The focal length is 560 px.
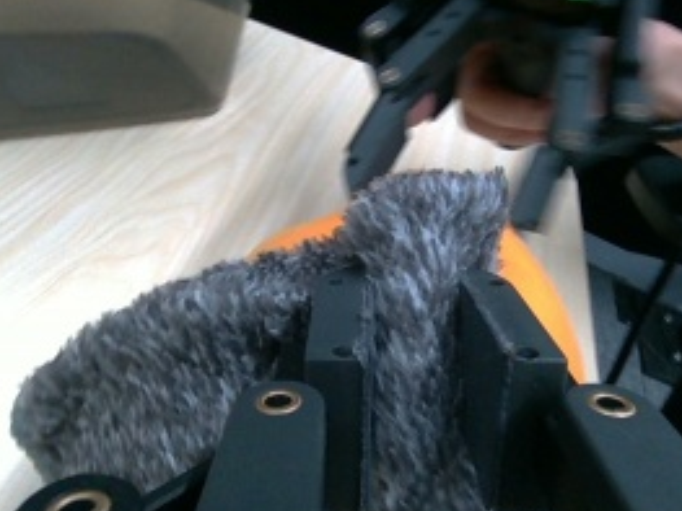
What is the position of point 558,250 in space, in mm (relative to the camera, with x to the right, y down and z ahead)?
(144, -3, 367)

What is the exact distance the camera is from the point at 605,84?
0.646 ft

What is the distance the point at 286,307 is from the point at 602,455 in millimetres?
63

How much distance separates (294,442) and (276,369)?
0.142 feet

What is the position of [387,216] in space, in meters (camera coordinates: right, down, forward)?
(0.010, -0.008, 0.119)

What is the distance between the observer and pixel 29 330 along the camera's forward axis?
22.5cm

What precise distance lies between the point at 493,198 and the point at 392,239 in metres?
0.04

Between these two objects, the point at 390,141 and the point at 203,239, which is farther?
the point at 203,239

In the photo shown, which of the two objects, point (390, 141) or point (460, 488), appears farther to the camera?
point (390, 141)

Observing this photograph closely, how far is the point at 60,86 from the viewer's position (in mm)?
305

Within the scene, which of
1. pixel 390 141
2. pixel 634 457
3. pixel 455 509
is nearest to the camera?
pixel 634 457

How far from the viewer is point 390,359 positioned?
0.313 ft

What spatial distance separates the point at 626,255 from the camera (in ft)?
4.83

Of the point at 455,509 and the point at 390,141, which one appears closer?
the point at 455,509

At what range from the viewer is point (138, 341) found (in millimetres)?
109

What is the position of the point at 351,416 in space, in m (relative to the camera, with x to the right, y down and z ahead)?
(0.002, 0.022, 0.077)

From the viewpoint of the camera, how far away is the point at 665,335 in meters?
1.41

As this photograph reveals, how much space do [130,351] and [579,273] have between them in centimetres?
31.2

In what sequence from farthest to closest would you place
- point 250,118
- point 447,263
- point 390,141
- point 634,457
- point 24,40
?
1. point 250,118
2. point 24,40
3. point 390,141
4. point 447,263
5. point 634,457

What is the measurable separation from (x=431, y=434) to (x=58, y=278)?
210 millimetres

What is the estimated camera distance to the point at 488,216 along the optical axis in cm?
13.2

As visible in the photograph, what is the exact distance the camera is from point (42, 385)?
113mm

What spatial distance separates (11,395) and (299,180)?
7.84 inches
